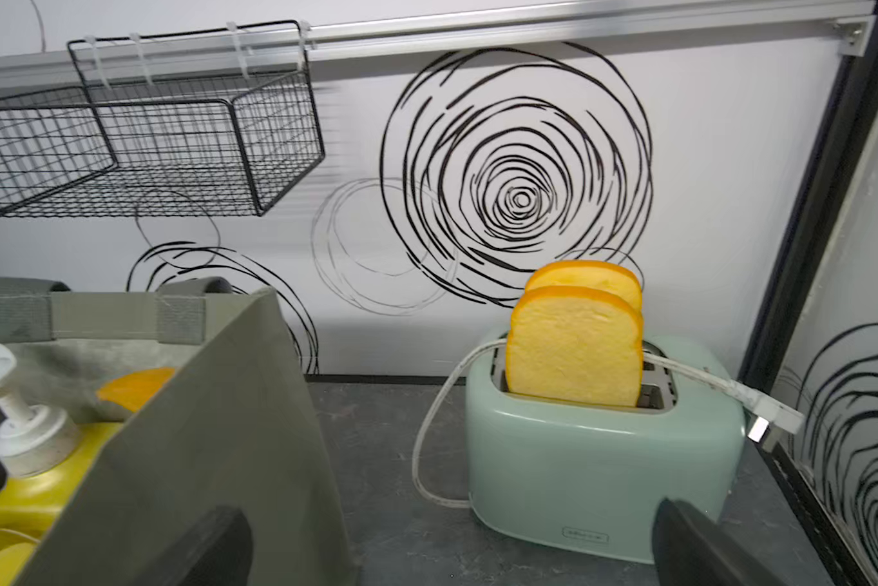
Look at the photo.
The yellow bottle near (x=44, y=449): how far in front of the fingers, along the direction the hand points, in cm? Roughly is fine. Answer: About 12 cm.
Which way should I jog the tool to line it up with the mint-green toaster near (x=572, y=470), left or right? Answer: Right.
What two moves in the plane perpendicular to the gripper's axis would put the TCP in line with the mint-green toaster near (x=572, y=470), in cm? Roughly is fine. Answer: 10 cm to the right and 20 cm down.
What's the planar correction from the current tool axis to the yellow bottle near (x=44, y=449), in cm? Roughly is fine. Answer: 24 cm to the left and 11 cm down.
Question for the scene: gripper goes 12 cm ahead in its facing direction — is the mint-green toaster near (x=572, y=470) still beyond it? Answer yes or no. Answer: Yes.
